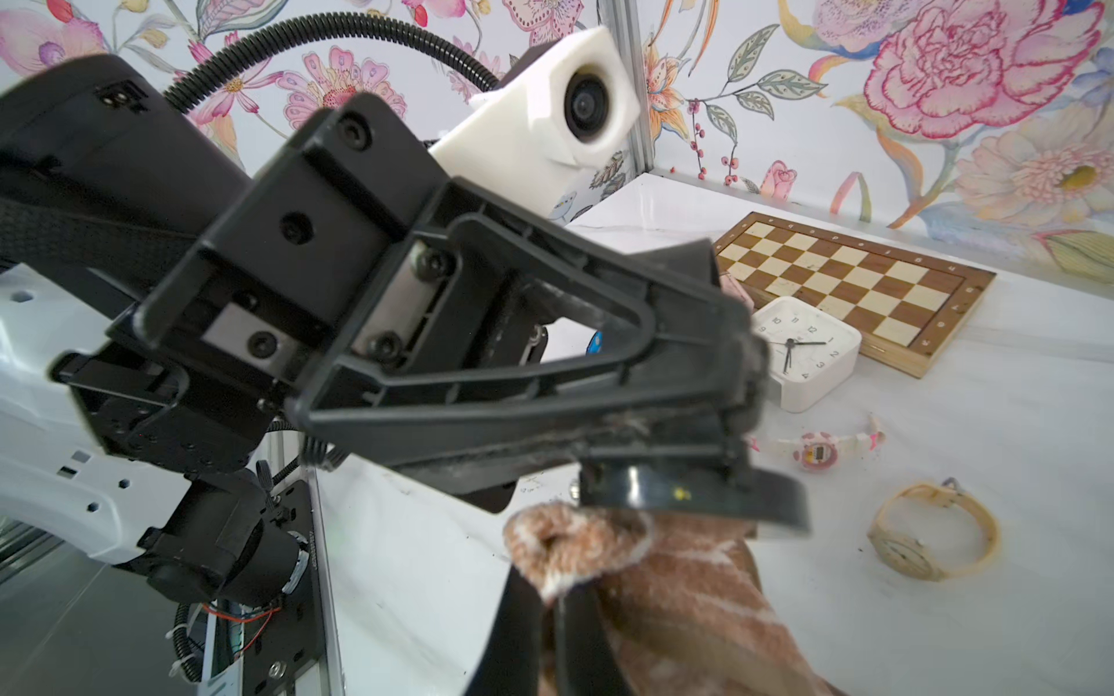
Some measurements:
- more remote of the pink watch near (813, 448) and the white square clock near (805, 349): The white square clock
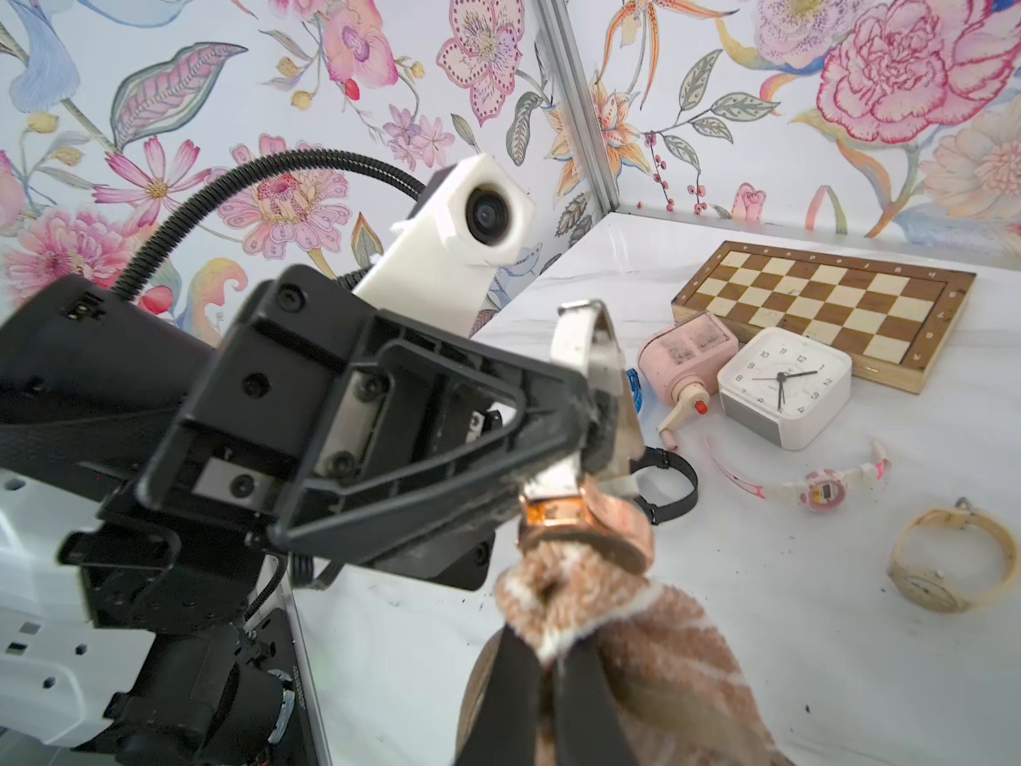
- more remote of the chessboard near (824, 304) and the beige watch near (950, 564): The chessboard
